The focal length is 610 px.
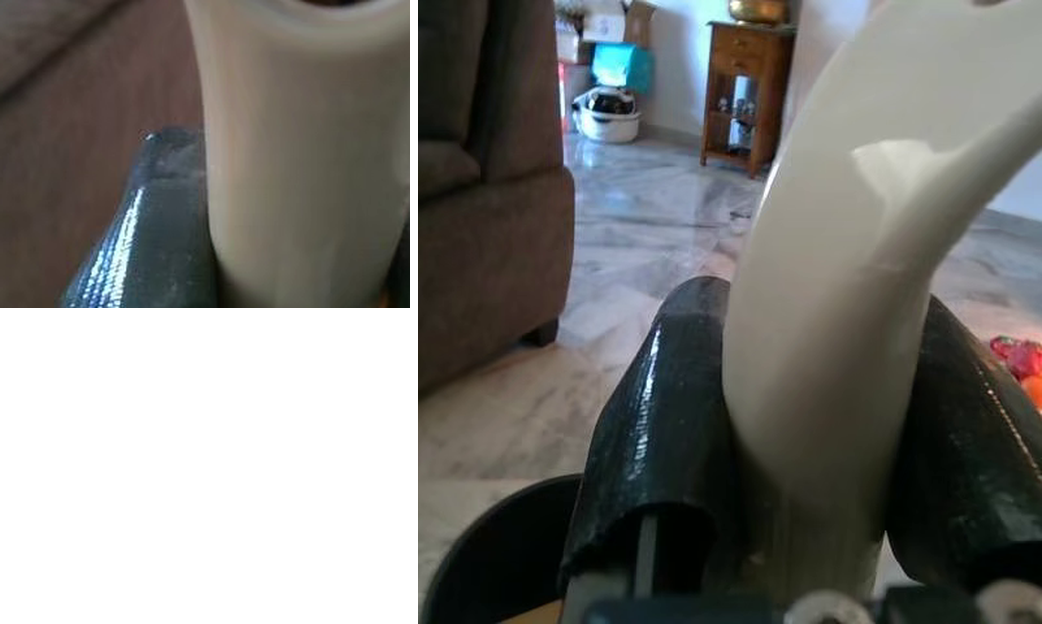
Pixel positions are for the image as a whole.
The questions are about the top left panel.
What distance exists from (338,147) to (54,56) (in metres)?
0.81

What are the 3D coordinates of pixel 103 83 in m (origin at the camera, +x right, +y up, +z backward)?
(-0.143, 0.101, -0.870)

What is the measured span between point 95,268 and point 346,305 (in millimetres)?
26

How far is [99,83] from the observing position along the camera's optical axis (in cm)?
86.8

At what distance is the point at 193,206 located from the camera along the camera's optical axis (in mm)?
67

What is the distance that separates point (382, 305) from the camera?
6.9 centimetres

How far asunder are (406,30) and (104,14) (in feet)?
2.78

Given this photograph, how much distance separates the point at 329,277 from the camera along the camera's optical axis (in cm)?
6.2

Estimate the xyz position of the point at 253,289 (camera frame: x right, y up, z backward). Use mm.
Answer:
(5, -14, -65)

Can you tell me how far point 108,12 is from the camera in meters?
0.87

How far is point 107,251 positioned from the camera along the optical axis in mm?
64

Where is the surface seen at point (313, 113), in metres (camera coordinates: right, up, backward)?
(0.009, 0.004, -0.053)

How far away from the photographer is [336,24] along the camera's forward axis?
50 millimetres

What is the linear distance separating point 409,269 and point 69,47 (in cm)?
81.1

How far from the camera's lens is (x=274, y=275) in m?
0.06

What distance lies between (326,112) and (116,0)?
2.812ft

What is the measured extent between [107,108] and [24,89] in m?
0.13

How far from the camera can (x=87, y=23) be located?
0.85 meters
